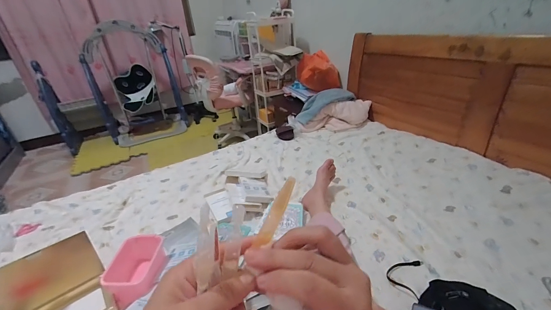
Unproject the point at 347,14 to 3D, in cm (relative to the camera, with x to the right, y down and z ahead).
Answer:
(45.8, -89.3, 166.8)

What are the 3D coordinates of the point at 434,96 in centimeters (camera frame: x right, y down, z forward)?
(77.5, -28.5, 127.8)

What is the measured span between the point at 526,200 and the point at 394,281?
580mm

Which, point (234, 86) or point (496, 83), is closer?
point (496, 83)

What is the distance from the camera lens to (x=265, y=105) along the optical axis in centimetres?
214.0

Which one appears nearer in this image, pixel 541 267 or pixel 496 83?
pixel 541 267

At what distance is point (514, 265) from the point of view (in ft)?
2.196

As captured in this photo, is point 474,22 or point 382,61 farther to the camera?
point 382,61

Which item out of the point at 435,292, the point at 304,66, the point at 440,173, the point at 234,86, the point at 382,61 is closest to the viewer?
the point at 435,292

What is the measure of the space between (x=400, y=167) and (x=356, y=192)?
296 millimetres

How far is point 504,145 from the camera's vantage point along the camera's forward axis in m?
1.180

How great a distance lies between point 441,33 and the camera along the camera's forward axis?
1223 mm

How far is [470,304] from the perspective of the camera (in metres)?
0.540

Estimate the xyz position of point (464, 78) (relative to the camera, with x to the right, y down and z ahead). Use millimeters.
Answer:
(820, -332, 1135)

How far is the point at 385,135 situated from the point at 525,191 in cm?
62.3

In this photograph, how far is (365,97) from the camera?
1.625 m

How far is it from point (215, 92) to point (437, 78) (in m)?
1.665

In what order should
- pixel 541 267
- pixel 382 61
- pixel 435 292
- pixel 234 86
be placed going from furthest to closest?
pixel 234 86, pixel 382 61, pixel 541 267, pixel 435 292

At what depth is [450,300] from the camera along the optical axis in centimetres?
56.8

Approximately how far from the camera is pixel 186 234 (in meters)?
0.882

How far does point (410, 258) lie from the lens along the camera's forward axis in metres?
0.709

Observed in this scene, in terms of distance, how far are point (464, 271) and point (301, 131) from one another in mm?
981

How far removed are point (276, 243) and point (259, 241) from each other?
0.52 inches
